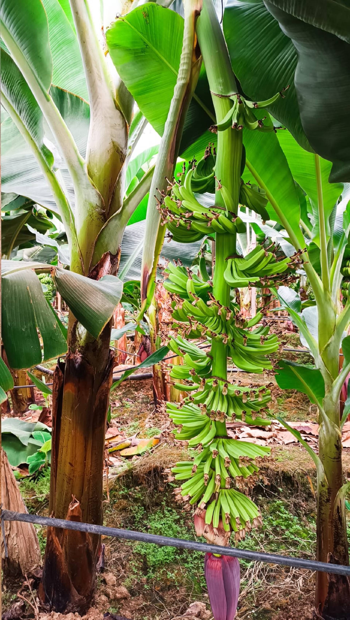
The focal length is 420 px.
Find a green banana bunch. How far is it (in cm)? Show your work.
Pixel: (227, 332)
Edge pixels: (173, 307), (272, 366)
Size in pixels = sqrt((272 - 173)^2 + (366 - 307)^2) = 115 px
Physical size: about 32.0 cm
Depth = focal length * physical size / size in pixels = 420 * 32.0 / 115 = 116.9 cm
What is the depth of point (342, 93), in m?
1.260
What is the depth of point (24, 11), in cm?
159.5
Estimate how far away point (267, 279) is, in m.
1.174
